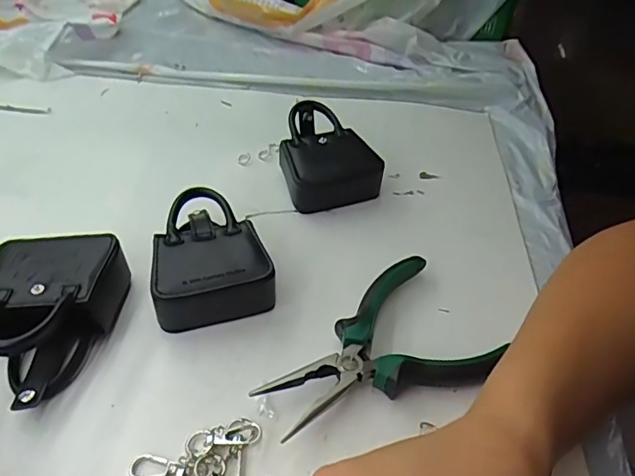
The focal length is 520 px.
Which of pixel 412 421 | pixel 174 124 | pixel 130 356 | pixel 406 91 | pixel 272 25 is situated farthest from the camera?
pixel 272 25

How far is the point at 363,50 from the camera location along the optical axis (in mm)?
639

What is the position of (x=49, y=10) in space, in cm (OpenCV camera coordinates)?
(-35.4, -30.0, 68.2)

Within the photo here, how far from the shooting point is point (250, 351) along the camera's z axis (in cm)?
32.4

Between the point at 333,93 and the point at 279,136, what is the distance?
0.115 metres

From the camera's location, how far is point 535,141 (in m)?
0.515

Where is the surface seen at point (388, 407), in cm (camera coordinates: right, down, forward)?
(4.1, 9.7, 29.5)

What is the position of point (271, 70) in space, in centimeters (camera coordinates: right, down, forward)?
(-5.9, -21.5, 66.4)

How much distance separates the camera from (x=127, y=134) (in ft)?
1.746

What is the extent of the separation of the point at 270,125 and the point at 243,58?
0.211 m

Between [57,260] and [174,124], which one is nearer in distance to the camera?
[57,260]

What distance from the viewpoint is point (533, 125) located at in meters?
0.525

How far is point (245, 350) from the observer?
325 millimetres

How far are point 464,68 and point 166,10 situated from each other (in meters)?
0.435

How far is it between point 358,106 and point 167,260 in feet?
1.046

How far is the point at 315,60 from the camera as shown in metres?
0.647

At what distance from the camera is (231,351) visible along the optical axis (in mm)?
325

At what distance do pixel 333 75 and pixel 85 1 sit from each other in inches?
13.36

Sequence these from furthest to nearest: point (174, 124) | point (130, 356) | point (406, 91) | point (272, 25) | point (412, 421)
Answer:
point (272, 25) → point (406, 91) → point (174, 124) → point (130, 356) → point (412, 421)

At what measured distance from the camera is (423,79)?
60.1cm

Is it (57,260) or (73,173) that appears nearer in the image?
(57,260)

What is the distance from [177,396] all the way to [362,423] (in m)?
0.107
